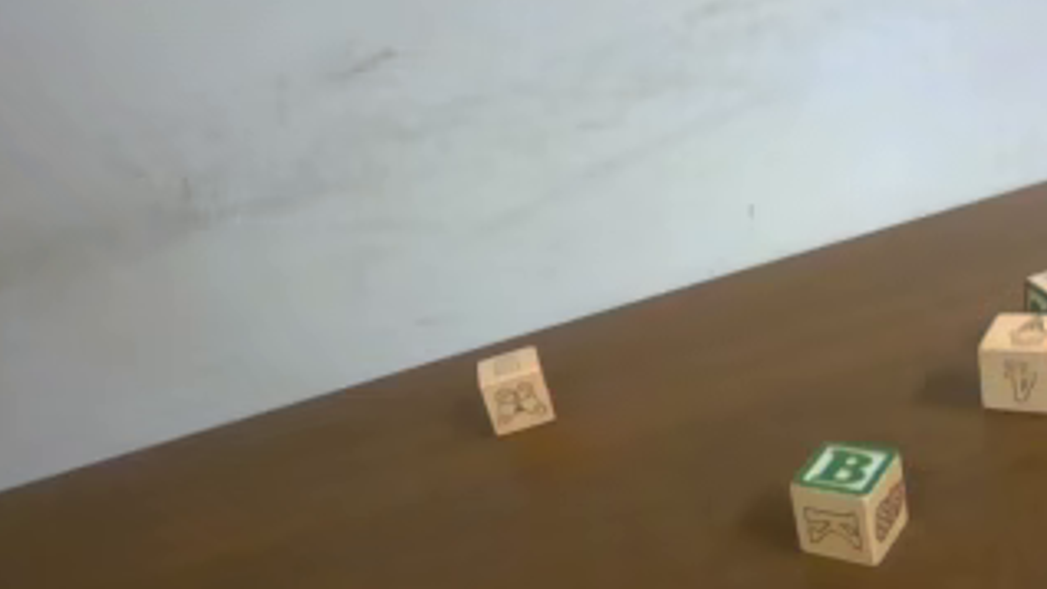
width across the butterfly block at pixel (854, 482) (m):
0.04
